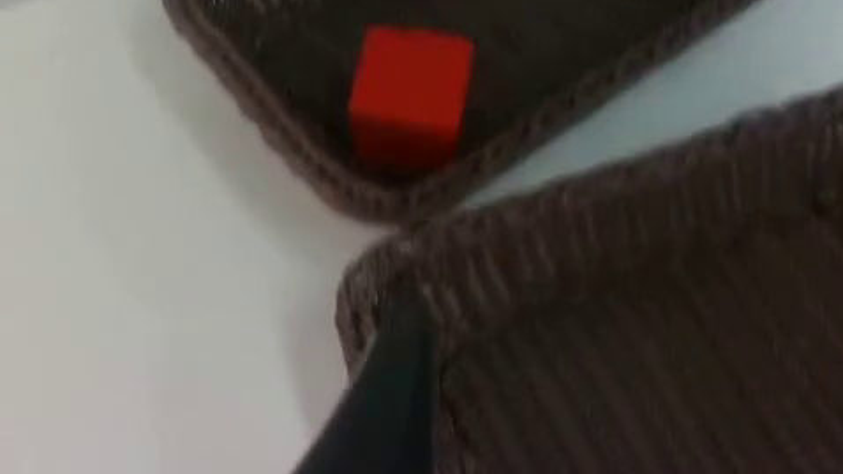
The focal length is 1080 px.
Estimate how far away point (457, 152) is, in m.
0.52
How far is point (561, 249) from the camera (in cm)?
46.4
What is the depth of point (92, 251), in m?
0.51
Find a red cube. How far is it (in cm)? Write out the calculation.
Position in the image: (410, 94)
Opposite edges: (395, 170), (420, 29)
Span in the image = √((420 - 395)² + (170 - 29)²) = 143 px
Real span ≈ 6.6 cm
Depth = focal length · real span / span in the image = 1080 · 6.6 / 143 = 49.8 cm
